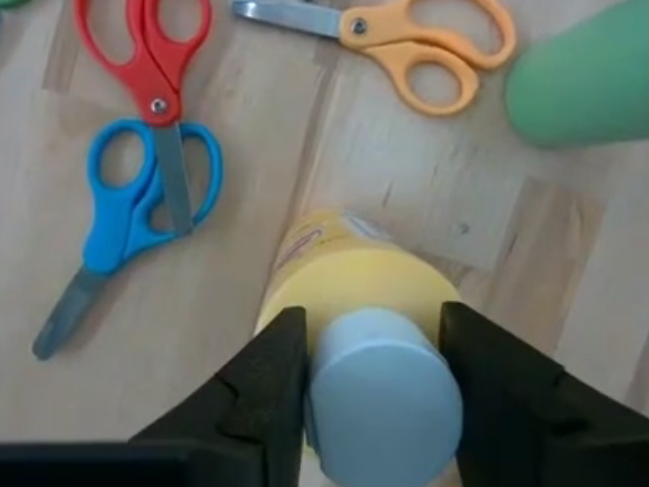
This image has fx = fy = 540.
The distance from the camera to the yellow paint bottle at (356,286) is 11 cm.
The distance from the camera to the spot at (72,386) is 25 cm.
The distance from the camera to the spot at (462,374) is 9 cm.
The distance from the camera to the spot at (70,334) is 24 cm.
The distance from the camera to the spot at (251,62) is 24 cm.
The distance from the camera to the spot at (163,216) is 24 cm.
